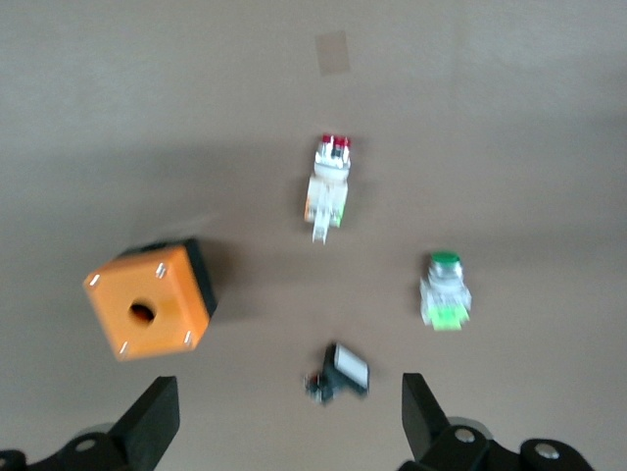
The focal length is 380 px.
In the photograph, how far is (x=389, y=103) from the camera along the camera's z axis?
0.305m

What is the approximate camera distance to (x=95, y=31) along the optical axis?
294 millimetres

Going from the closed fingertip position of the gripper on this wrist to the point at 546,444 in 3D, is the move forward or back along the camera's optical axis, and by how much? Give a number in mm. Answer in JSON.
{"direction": "back", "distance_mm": 67}

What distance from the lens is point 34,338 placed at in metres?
0.393

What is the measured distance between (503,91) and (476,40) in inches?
1.76

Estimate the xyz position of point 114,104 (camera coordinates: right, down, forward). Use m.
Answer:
(-0.168, -0.112, 0.312)

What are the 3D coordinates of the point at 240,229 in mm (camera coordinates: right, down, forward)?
(-69, -10, 345)

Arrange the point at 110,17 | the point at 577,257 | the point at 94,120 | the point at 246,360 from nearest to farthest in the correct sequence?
the point at 110,17 → the point at 94,120 → the point at 577,257 → the point at 246,360

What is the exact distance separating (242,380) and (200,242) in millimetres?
158

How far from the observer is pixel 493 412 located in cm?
40.8

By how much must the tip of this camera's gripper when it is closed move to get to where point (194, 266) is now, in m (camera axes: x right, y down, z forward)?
(-0.098, -0.039, 0.172)

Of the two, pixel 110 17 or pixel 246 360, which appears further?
pixel 246 360

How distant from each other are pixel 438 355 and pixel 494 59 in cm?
27.4

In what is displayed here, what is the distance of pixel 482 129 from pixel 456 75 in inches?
1.91

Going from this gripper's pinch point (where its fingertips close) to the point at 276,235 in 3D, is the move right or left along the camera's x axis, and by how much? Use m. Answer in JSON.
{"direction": "left", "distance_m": 0.026}

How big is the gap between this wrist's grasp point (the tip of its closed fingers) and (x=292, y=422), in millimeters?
293

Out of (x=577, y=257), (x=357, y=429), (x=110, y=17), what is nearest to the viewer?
(x=110, y=17)

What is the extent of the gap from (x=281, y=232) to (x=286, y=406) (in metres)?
0.201

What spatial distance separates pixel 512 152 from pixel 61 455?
13.48 inches

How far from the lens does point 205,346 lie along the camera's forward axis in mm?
390

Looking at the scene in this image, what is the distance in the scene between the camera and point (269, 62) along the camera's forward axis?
0.298 m

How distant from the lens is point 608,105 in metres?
0.301

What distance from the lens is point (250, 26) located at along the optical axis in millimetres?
289

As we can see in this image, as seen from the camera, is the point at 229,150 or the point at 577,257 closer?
the point at 229,150

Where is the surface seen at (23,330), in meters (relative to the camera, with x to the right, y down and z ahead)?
(-0.305, 0.094, 0.390)

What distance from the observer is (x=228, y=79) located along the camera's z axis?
0.994 ft
